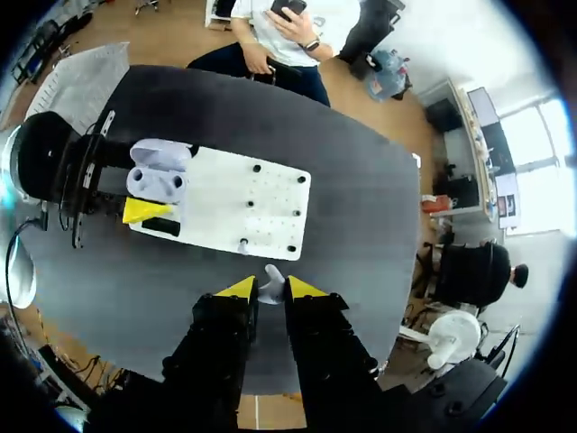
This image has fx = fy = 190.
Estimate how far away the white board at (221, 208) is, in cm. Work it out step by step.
Real span ≈ 15.9 cm
Edge pixels: (213, 248), (233, 153)
Span in the image = √((233 - 213)² + (248 - 153)²) = 97 px
Distance from the camera = focal length · real span / span in the image = 190 · 15.9 / 97 = 31.1 cm
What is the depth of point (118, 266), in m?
0.234
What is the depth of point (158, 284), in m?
0.254
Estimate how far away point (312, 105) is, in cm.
37.2
